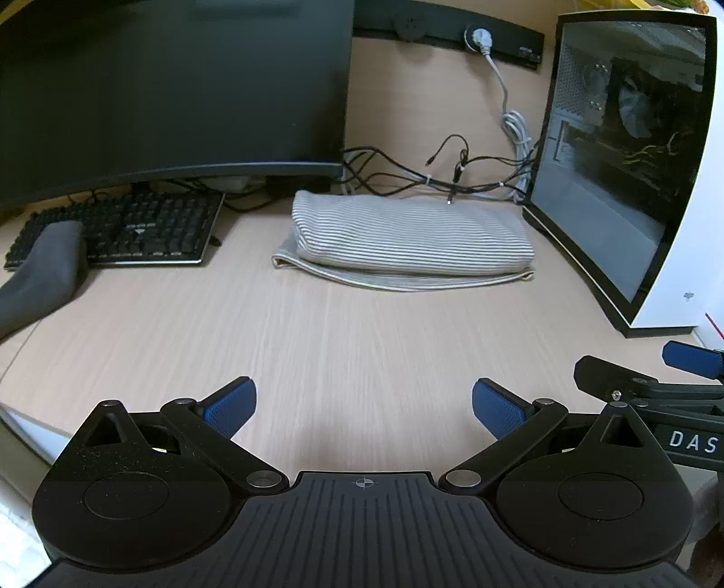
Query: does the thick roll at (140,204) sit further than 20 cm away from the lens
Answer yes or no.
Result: I can't answer that: there isn't a thick roll in the photo.
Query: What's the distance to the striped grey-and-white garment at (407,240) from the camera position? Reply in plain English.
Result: That's 36.7 cm.
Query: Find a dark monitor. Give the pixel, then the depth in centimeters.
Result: (172,91), 32.8 cm
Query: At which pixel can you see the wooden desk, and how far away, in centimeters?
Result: (340,344), 29.9 cm
